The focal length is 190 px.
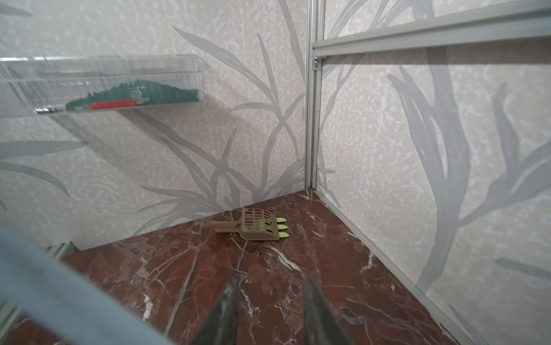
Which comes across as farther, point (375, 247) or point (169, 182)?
point (169, 182)

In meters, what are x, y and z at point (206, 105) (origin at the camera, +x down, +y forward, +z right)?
(-0.167, 0.505, -0.164)

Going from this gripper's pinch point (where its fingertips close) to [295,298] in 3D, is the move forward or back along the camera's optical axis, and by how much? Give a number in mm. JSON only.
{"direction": "forward", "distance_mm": 267}

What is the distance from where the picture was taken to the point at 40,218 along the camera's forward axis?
486mm

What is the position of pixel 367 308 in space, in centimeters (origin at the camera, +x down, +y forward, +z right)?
(22.0, 34.0, 17.3)

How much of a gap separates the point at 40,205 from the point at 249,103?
573 mm

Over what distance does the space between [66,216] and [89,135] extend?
0.726ft

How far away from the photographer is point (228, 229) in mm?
502

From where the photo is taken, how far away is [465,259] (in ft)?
0.980

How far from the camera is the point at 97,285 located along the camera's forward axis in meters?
0.413

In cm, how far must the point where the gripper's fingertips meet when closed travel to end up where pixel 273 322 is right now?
30.1

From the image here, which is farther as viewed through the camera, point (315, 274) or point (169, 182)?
point (169, 182)

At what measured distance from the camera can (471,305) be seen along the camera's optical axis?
0.300 metres

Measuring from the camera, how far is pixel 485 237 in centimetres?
26.9

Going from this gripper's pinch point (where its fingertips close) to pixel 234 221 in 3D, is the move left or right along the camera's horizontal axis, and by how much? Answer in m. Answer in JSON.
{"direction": "left", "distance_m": 0.091}

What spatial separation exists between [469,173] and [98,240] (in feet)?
2.755

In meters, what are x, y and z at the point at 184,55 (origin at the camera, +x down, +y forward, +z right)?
(-0.252, 0.443, -0.193)

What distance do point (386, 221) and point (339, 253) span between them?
12.1 centimetres

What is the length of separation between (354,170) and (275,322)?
0.357 metres

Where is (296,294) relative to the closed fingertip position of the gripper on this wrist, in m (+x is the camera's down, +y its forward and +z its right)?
(0.164, 0.273, 0.052)

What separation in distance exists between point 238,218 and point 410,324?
15.31 inches

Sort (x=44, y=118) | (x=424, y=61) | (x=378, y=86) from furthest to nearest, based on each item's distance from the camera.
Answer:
(x=44, y=118) > (x=378, y=86) > (x=424, y=61)

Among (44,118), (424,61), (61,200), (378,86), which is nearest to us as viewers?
(424,61)

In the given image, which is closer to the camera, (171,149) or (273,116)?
(171,149)

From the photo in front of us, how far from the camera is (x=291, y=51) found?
0.515 metres

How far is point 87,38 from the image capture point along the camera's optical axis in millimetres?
387

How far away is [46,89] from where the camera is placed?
1.046 ft
